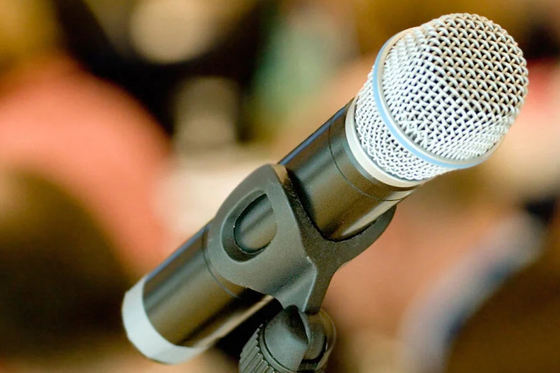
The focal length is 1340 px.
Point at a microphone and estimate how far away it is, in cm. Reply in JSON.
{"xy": [344, 175], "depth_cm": 43.1}
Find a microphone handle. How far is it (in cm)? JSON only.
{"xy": [221, 304], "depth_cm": 46.7}
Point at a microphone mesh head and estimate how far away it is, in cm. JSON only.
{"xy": [440, 96], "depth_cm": 41.4}
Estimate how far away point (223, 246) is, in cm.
45.4
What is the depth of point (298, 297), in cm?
44.7
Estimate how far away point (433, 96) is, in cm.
41.4
